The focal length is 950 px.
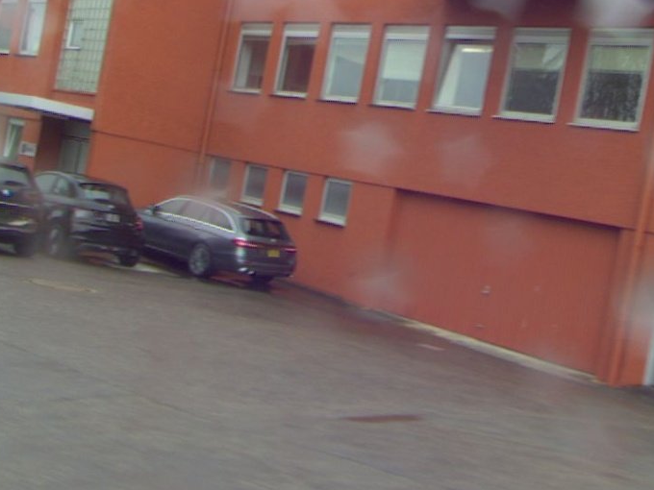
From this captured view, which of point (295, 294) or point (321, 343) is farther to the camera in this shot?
point (295, 294)

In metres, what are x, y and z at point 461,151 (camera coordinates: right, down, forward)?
(2.64, -1.77, 18.35)

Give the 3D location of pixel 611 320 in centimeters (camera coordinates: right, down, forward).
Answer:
(478, 122, 1557)

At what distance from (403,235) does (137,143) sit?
7.64 metres

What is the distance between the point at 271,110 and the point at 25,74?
293 inches

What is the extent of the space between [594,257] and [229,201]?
10.6 meters

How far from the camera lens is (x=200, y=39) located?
24.2 metres

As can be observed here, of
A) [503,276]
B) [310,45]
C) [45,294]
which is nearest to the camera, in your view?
[45,294]

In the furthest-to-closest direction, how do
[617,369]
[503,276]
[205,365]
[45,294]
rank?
[503,276], [617,369], [45,294], [205,365]

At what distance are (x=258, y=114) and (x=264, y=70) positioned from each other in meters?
2.69

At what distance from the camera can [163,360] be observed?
815 cm

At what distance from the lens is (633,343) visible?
1525 cm

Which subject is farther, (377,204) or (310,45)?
(310,45)

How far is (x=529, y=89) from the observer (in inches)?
960

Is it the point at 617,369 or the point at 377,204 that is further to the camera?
the point at 377,204

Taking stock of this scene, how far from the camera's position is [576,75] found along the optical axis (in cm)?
1651

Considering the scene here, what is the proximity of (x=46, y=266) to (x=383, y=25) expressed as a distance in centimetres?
874

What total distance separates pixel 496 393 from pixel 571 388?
3.91 metres

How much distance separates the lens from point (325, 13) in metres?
21.8

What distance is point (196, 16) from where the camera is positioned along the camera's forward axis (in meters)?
24.1

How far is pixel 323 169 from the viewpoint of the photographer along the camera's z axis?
21269 millimetres

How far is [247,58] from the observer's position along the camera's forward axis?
2470 cm

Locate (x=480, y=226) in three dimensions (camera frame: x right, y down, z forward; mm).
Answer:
(2968, -341, 18014)
